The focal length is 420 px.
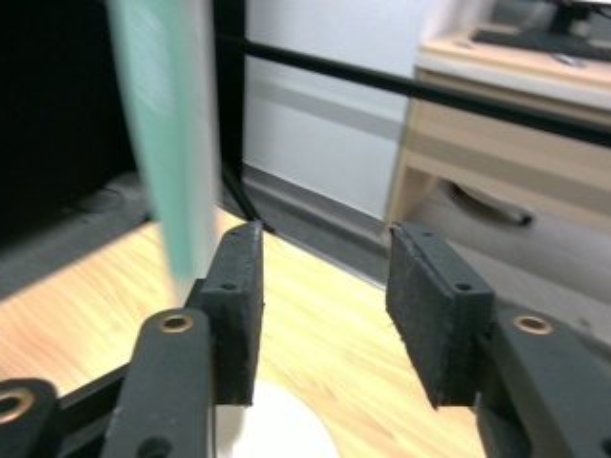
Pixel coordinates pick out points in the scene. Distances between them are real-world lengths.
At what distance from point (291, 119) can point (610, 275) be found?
4.703 ft

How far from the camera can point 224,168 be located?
1.596m

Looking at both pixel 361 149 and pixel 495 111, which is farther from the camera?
pixel 361 149

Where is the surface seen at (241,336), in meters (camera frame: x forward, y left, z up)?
(0.074, 0.012, -0.019)

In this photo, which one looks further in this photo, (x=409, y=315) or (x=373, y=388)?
(x=373, y=388)

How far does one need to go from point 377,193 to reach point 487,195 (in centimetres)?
61.5

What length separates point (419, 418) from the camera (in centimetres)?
44.6

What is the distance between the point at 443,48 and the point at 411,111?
0.765ft

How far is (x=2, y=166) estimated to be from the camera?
1281 millimetres

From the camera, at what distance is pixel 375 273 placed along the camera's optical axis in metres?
1.612

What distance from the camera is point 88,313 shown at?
1.719ft

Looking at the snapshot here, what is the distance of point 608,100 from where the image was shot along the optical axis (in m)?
1.105

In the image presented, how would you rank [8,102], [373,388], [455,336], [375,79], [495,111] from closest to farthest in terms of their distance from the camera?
[455,336] → [373,388] → [495,111] → [375,79] → [8,102]

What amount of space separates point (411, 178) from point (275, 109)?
25.06 inches

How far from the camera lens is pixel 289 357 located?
0.495m

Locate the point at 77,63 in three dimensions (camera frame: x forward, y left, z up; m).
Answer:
(1.348, 0.760, 0.551)

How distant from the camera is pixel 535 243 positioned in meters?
1.836

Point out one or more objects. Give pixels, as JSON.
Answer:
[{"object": "blurred green handle", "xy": [163, 123]}]
